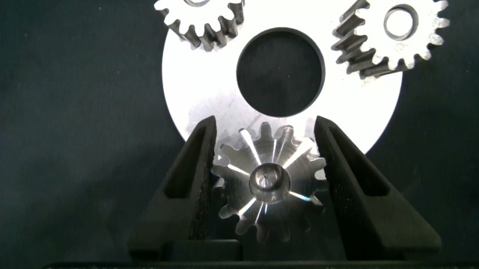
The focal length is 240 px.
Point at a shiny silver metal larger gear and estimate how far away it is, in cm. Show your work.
Location: (270, 172)
Opposite edges: (261, 124), (281, 240)
Size in pixels = sqrt((281 - 261)^2 + (240 - 124)^2) = 118 px
Physical size ≈ 4.7 cm
Depth = focal length * physical size / size in pixels = 240 * 4.7 / 118 = 9.6 cm
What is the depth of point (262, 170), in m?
0.097
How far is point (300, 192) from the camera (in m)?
0.096
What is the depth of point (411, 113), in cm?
14.2
